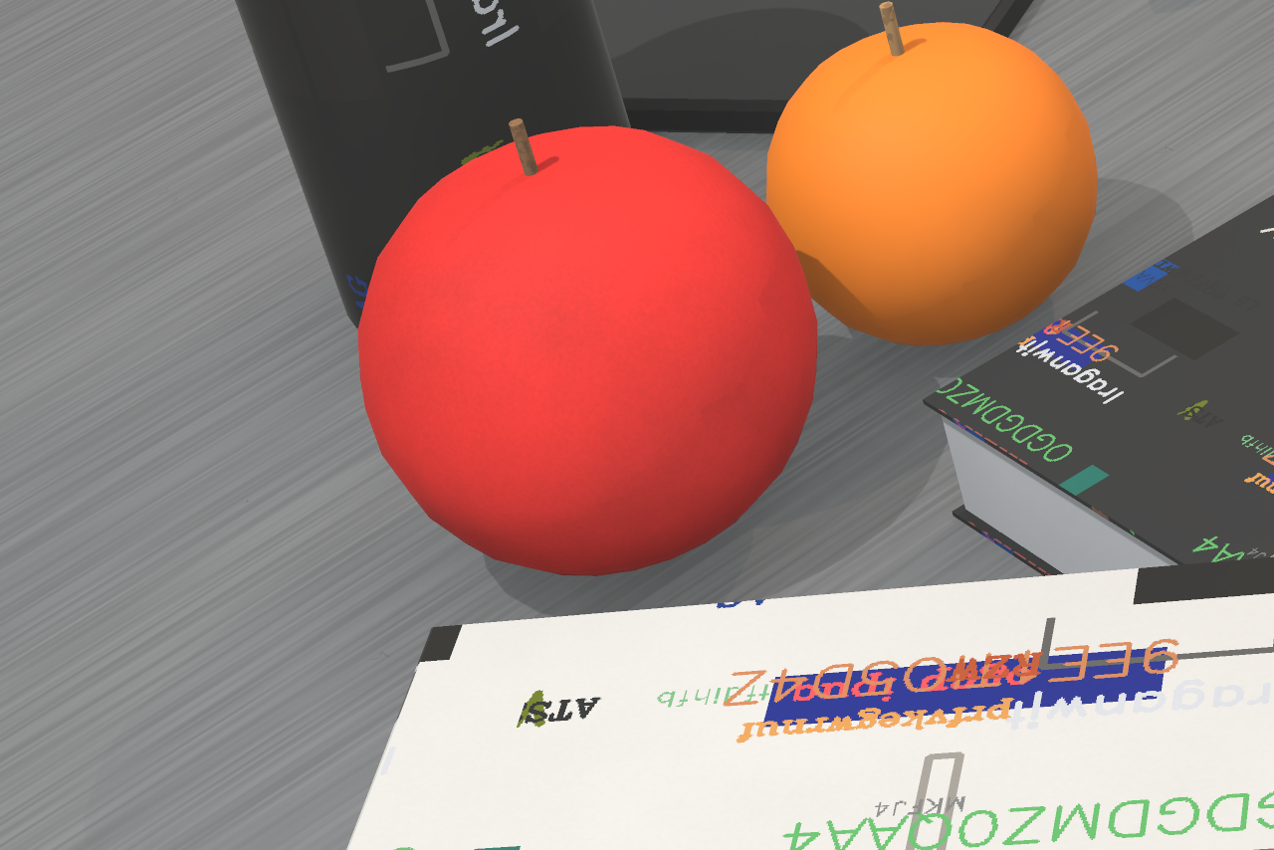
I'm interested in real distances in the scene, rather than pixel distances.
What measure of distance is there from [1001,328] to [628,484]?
9.8 cm

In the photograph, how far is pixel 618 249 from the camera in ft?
2.133

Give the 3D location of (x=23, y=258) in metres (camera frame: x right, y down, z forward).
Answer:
(-0.137, -0.037, 0.854)

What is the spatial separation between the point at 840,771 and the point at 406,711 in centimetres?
7.1

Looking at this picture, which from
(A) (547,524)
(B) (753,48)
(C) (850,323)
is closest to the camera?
(A) (547,524)

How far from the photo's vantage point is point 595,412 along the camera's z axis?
0.647 m

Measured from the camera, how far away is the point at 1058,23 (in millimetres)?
820

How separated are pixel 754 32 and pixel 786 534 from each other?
0.179 metres

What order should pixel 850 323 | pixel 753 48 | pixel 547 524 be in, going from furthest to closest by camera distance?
pixel 753 48, pixel 850 323, pixel 547 524

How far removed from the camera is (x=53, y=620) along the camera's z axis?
28.72 inches

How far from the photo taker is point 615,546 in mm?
665

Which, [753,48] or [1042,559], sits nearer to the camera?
[1042,559]

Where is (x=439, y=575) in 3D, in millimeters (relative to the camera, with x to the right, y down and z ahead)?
(-37, 28, 708)

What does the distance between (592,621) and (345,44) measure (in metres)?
0.200

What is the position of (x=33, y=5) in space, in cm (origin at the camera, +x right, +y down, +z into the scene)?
(-15.2, -10.6, 96.4)

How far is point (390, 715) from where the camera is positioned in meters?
0.676

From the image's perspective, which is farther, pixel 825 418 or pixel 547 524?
pixel 825 418

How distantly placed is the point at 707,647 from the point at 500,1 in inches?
8.46

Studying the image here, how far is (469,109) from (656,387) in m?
0.105

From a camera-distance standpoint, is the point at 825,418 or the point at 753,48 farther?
the point at 753,48

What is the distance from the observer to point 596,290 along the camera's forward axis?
64.7 centimetres

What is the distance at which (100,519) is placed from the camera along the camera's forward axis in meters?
0.755

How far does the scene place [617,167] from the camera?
0.664m
